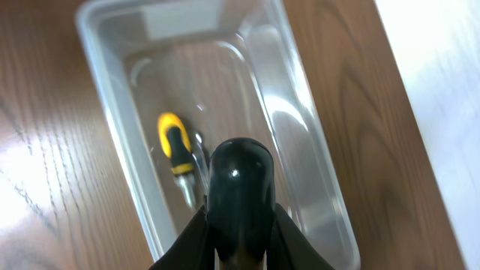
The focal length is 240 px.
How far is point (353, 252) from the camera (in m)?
0.357
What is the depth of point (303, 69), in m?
0.355
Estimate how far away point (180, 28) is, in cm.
31.6
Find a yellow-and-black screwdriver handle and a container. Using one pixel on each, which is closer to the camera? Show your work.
Yellow-and-black screwdriver handle: pixel (172, 131), depth ≈ 27.5 cm
Container: pixel (193, 58), depth ≈ 31.6 cm
Comparison: 27.5 < 31.6
Answer: yellow-and-black screwdriver handle
